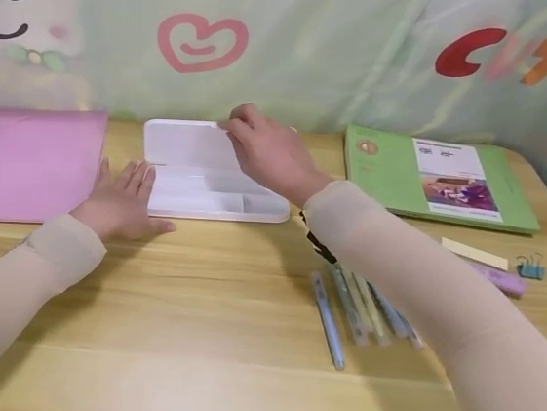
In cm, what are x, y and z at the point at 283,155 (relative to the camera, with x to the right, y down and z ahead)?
(1.0, -6.1, 52.1)

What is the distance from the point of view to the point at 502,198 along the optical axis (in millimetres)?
714

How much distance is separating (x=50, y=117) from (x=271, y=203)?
38.5 cm

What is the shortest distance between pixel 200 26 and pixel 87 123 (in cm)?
25.3

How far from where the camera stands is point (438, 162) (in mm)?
742

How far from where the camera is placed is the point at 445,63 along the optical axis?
0.663 m

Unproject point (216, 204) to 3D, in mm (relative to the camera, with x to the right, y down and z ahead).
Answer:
(-78, -2, 626)

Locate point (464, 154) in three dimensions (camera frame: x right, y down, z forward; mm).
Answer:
(277, -87, 764)

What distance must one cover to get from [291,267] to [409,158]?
0.280m

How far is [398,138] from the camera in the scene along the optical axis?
762mm

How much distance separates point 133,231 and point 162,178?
0.464 feet

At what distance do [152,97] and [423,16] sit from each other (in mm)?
379

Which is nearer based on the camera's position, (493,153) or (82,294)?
(82,294)

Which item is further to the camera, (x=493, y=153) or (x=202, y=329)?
(x=493, y=153)

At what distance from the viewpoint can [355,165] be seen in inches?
27.60

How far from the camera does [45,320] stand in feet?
1.534

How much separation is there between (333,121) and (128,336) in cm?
47.0

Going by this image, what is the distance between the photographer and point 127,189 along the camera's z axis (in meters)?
0.566

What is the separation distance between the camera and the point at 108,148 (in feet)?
2.142

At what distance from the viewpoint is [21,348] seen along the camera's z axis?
44.1cm
